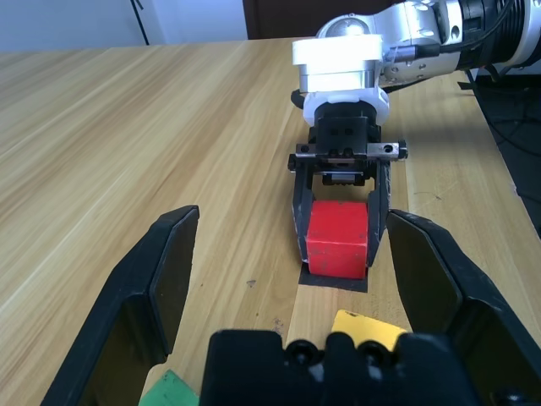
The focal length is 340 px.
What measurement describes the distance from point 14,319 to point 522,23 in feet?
1.402

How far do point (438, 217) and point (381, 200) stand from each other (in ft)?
0.247

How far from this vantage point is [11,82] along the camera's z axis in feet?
2.319

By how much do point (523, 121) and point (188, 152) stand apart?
6.026 feet

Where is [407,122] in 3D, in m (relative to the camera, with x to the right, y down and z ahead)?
(0.159, -0.096, 0.388)

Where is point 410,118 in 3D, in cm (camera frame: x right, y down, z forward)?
(16.5, -10.1, 39.4)

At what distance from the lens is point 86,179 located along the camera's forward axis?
0.374 m

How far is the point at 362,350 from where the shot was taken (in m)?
0.061

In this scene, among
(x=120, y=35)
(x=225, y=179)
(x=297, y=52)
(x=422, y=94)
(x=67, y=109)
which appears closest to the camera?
(x=297, y=52)

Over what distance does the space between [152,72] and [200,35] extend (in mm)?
1943

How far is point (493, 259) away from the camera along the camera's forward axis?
0.235 m

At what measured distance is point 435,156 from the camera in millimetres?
333

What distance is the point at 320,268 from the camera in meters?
0.233

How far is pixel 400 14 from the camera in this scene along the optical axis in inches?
9.62

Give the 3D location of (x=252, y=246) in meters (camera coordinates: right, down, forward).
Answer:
(-0.015, 0.035, 0.271)

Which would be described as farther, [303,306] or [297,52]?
[303,306]

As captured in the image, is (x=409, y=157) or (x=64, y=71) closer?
(x=409, y=157)

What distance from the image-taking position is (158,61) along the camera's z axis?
2.247 feet

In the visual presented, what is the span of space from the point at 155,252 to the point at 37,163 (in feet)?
1.402

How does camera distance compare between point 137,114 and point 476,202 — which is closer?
point 476,202

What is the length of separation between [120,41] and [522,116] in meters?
2.222

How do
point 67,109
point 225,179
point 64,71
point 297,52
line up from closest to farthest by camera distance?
point 297,52 → point 225,179 → point 67,109 → point 64,71

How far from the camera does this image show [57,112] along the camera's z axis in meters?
0.544
